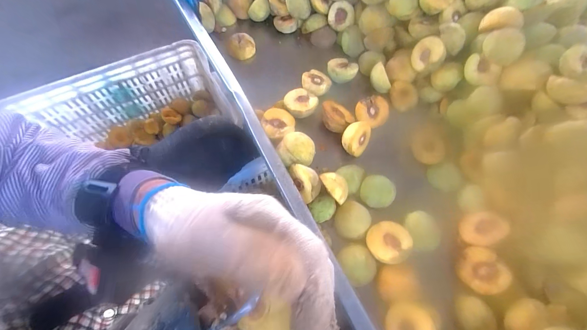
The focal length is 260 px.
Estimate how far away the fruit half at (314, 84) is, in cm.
52.2
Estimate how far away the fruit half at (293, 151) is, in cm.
42.9
